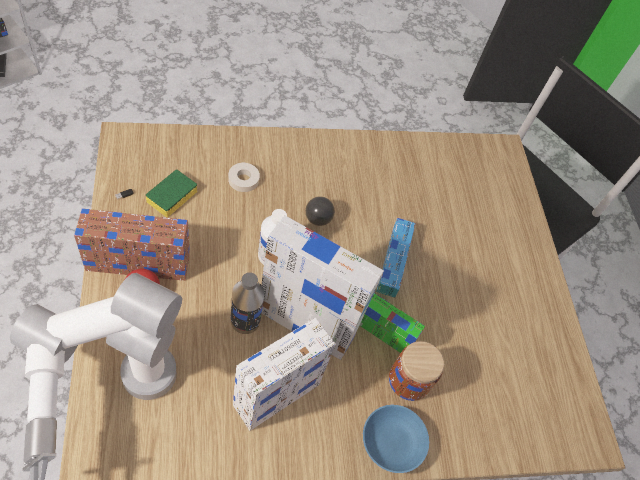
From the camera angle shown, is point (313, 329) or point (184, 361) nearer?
point (313, 329)

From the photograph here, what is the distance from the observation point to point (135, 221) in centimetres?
127.8

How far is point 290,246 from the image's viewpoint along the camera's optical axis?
3.662 ft

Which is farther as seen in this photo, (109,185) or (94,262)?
(109,185)

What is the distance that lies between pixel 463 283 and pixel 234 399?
0.578 meters

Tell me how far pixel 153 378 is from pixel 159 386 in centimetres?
2.2

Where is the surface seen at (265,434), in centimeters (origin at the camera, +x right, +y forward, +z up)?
(-10.2, 123.1, -36.4)

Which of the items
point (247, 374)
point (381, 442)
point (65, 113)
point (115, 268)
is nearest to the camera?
point (247, 374)

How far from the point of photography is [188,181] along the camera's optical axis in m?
1.477

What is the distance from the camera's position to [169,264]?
52.05 inches

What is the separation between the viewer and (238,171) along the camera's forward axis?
1.527 meters

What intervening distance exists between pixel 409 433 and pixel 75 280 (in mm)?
1545

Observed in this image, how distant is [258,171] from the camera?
5.033 ft

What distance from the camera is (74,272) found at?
2387 millimetres

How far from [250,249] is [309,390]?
0.342 meters

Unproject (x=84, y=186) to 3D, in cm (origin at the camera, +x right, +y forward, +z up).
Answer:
(-92.7, 259.0, 21.1)

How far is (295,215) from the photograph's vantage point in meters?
1.506
